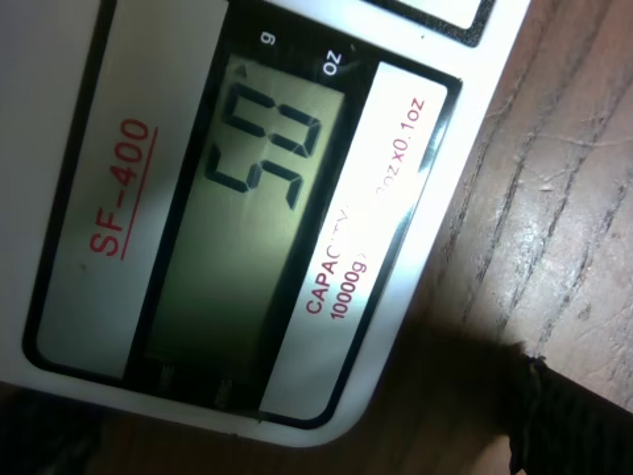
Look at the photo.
Wrist-cam up/down from the tool axis toward the close-up scale at pixel column 82, row 172: up
lateral correction for the close-up scale at pixel column 82, row 172: left by 3.5 cm
